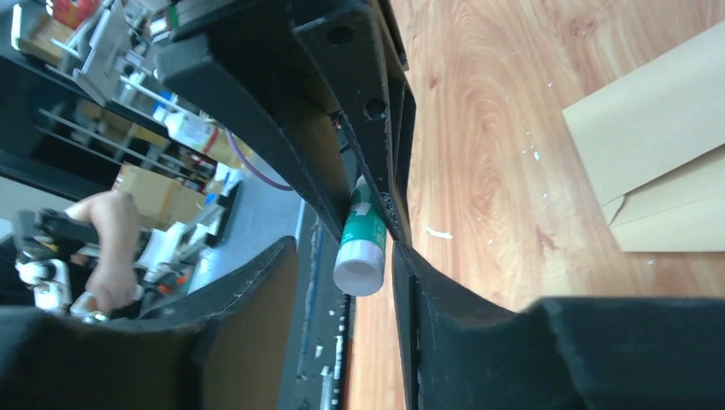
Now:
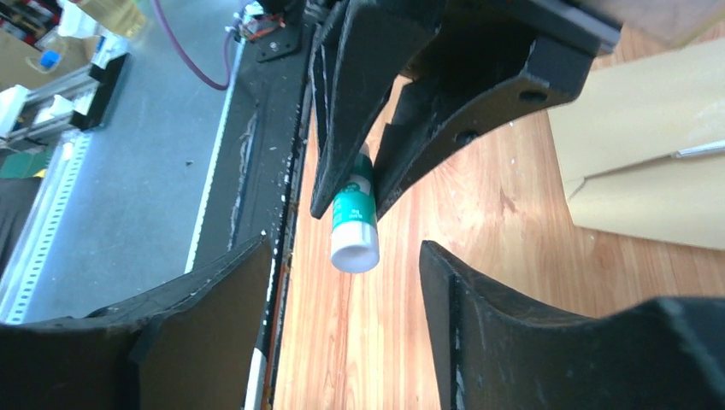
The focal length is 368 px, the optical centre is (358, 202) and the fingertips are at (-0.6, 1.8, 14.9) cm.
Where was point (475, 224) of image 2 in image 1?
[515, 270]
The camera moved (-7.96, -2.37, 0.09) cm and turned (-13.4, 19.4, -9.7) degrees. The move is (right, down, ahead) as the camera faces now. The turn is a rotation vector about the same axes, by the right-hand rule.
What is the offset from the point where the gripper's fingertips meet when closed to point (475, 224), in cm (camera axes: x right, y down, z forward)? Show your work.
Match in image 1: (515, 270)
Lens distortion: small
Without the rotation = (515, 270) rotated by (13.4, -19.4, 9.7) degrees = (375, 194)
Parallax in x = 375 - 475 = -100 px
Pixels from centre = 375 - 358 = 17 px
Depth = (focal length * move right - pixels from centre * move ahead) / parallax = (368 * (-7.96) - 17 * 0.09) / (-100) = (-2929.28 - 1.53) / (-100) = -2930.81 / (-100) = 29.3 cm
Right of the camera = (x - centre x) * depth / focal length = (475 - 358) * 29.3 / 368 = 9.3 cm
Down from the camera = (y - centre y) * depth / focal length = (224 - 202) * 29.3 / 368 = 1.8 cm
Offset = (right, down, depth) - fingertips = (9.3, 1.8, 29.3) - (-0.6, 1.8, 14.9) = (9.9, 0.0, 14.4) cm
If I closed now, would that point be between the fingertips? no
